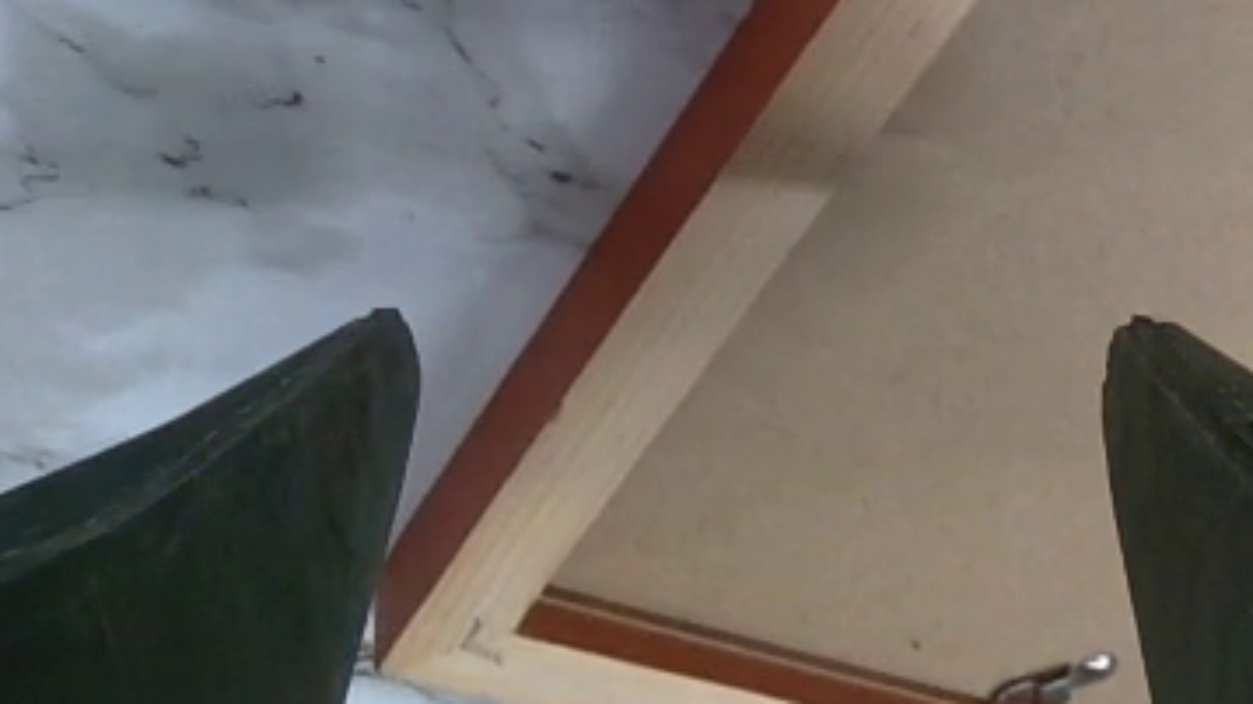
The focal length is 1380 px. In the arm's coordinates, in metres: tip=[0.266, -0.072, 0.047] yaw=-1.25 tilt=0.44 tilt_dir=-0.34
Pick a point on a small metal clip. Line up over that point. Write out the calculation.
Small metal clip: at (1044, 691)
Where the gripper would land: (721, 246)
Error right in the picture ≈ 0.060 m
Error up in the picture ≈ -0.116 m
Picture right, in the arm's axes = (cos(yaw), sin(yaw)) = (cos(-1.25), sin(-1.25)) = (0.315, -0.949)
Picture up, in the arm's axes = (-sin(yaw), cos(yaw)) = (0.949, 0.315)
Move = error right * picture right + error up * picture up = 0.060 * (0.315, -0.949) + (-0.116) * (0.949, 0.315) = (-0.091, -0.093) m
Goal = tip + move = (0.266, -0.072) + (-0.091, -0.093) = (0.175, -0.165) m
Length of the move = sqrt((-0.091)^2 + (-0.093)^2) = 0.130 m
Lined up to begin with (within 0.02 m)? 0.130 >= 0.02, so no
